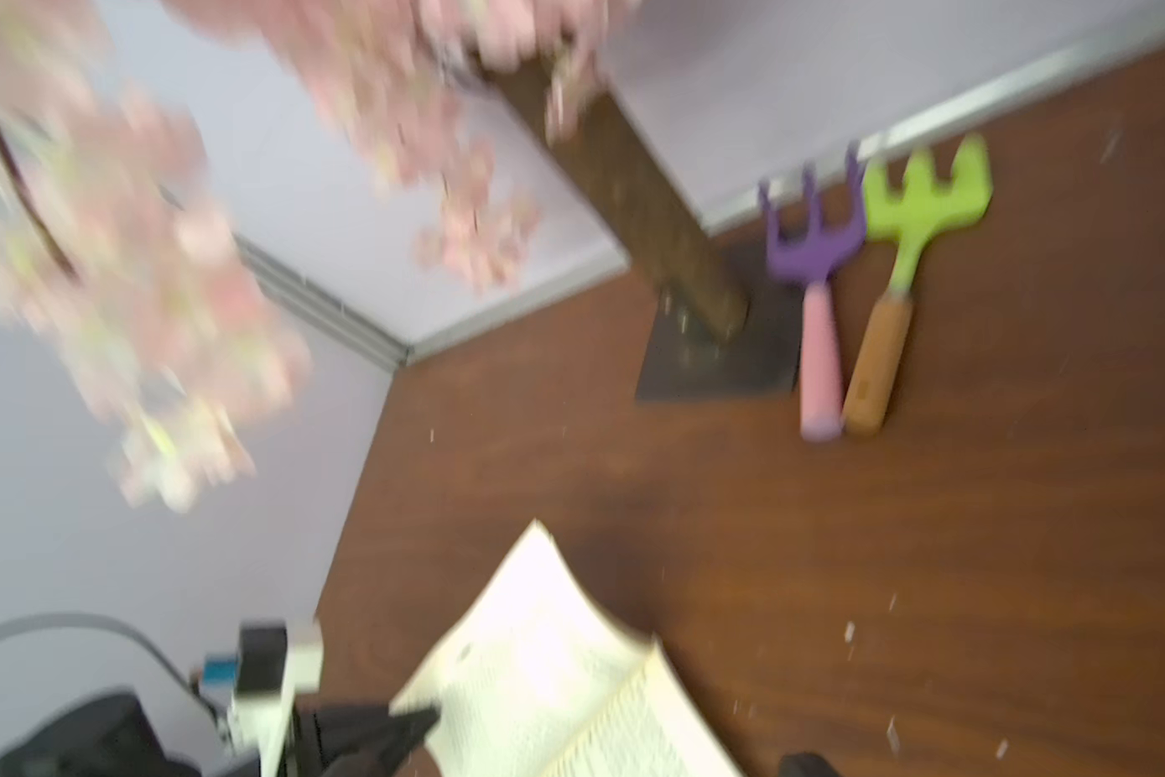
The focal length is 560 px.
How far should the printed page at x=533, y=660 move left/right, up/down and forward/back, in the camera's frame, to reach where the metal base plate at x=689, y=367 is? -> right: 13.1 centimetres, up: 20.5 centimetres and forward: 7.9 centimetres
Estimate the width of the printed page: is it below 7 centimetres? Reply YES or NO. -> NO
